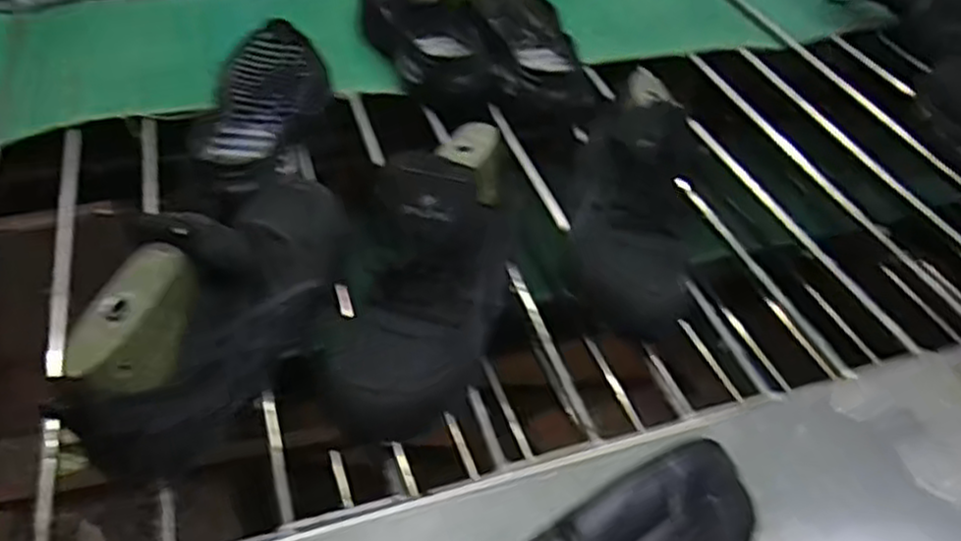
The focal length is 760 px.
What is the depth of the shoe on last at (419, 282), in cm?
53.8
